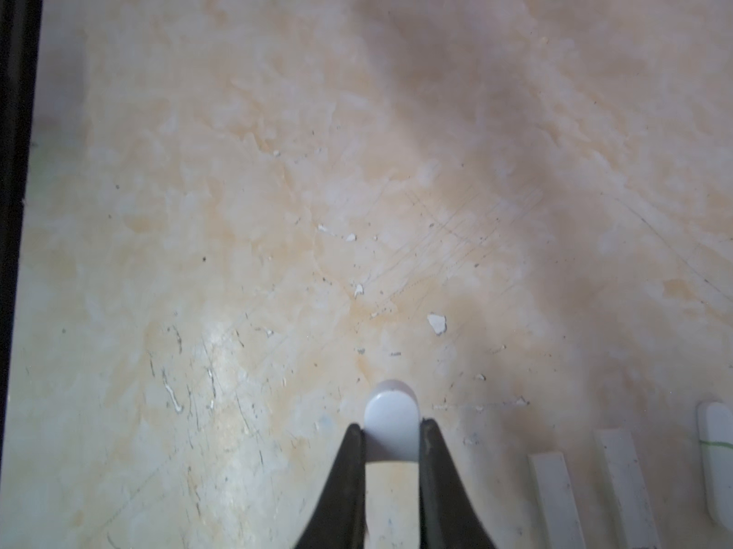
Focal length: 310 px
Input: From the camera, how far is the white cap at x=391, y=404? Use a full sentence.
Output: Relative to the camera, the white cap at x=391, y=404 sits at a depth of 9.0 centimeters.
Input: Confirm or deny: the white cap at x=391, y=404 is wider than 4 centimeters. Return a boolean.
Output: False
